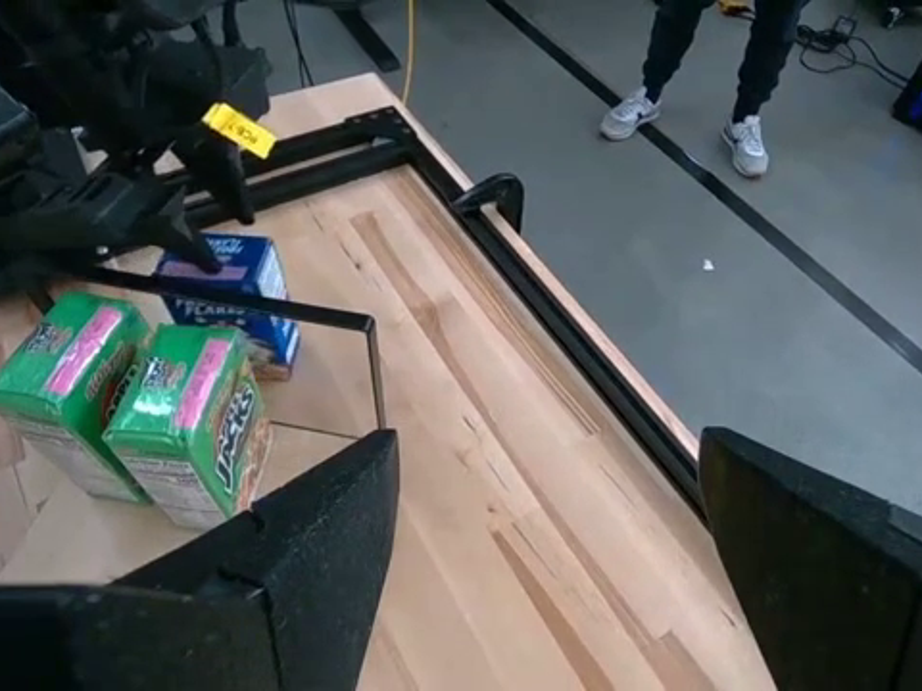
After going 40 cm forward, am I still short of the blue box @ x=248, y=275?
Answer: nope
Lateral offset, tool tip to the blue box @ x=248, y=275 in centimetres?
Answer: left by 17.7 cm
